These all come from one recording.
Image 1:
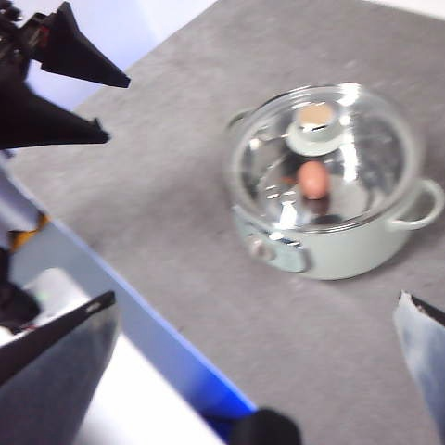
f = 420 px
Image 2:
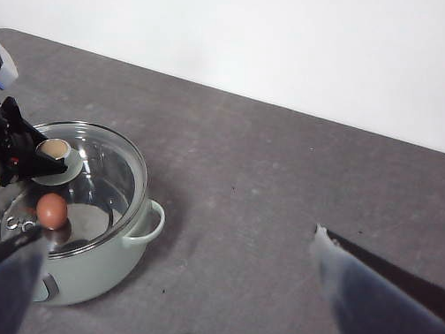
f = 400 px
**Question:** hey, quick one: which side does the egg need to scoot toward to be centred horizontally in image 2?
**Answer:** right

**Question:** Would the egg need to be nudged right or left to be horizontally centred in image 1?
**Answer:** left

